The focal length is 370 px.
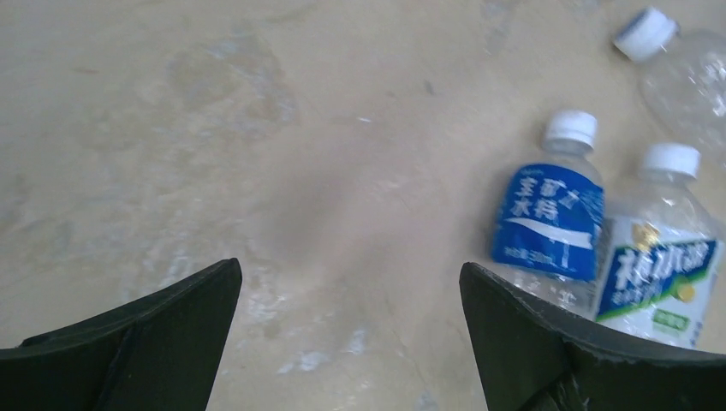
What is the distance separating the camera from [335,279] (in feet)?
0.88

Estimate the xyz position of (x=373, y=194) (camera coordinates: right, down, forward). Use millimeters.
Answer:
(4, -9, 270)

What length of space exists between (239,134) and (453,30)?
0.17 metres

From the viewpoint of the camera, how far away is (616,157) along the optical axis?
0.29 metres

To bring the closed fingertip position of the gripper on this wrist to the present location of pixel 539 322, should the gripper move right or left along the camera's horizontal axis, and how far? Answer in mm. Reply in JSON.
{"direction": "right", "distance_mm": 47}

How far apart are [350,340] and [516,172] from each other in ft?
0.55

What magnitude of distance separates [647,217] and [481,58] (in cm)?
15.6

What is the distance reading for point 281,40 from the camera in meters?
0.26

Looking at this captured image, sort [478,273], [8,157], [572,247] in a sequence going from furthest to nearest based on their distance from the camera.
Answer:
1. [8,157]
2. [572,247]
3. [478,273]

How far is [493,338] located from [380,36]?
0.23 meters

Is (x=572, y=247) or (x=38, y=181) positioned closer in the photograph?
(x=572, y=247)

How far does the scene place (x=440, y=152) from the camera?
274mm

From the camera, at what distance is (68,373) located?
6.3 cm

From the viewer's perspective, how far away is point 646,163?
0.832 ft

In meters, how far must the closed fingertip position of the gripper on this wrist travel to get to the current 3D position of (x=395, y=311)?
0.14

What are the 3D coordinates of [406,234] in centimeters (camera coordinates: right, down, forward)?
(2.8, 2.0, 27.3)

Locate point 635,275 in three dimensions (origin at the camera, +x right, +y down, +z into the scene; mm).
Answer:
(167, 43, 228)

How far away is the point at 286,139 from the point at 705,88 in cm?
32.0

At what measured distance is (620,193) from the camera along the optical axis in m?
0.28

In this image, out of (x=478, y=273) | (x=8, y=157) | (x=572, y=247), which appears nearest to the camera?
(x=478, y=273)

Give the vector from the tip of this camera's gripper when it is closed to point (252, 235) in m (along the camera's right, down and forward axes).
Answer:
(-0.074, -0.005, 0.114)

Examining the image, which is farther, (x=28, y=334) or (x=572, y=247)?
(x=28, y=334)

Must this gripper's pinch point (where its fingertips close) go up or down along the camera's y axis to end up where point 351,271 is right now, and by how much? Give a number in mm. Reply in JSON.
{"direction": "down", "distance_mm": 23}

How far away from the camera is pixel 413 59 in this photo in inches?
10.64

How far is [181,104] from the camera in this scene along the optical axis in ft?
0.84

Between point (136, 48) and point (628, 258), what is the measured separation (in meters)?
0.35

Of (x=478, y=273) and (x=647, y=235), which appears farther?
(x=647, y=235)
